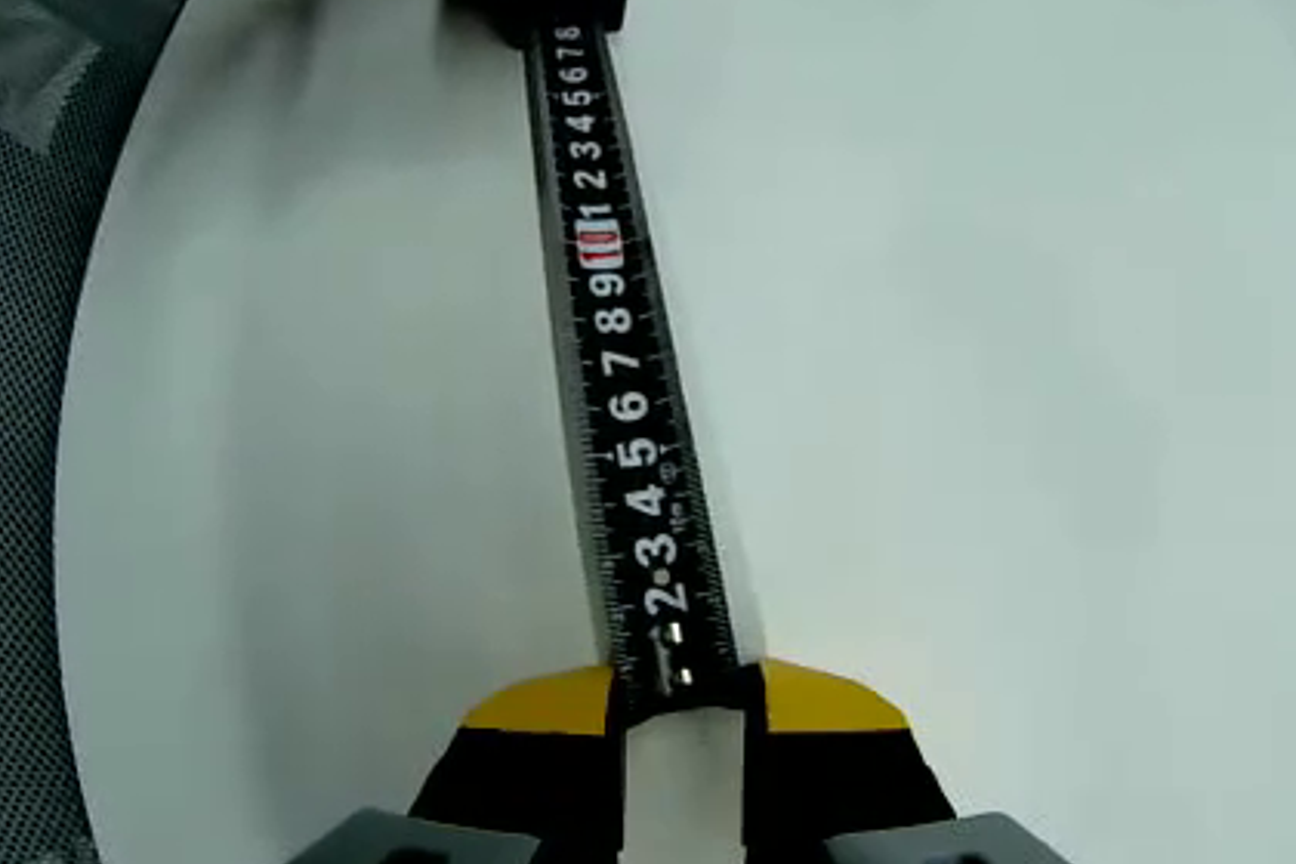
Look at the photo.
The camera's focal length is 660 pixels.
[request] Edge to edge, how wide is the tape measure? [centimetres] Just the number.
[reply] 2.3
